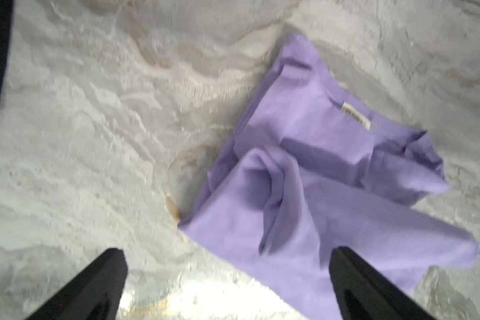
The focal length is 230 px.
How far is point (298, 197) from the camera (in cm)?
17.7
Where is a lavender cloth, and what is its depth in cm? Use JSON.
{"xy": [315, 183], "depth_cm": 20.8}
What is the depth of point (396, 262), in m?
0.187
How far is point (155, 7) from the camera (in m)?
0.216
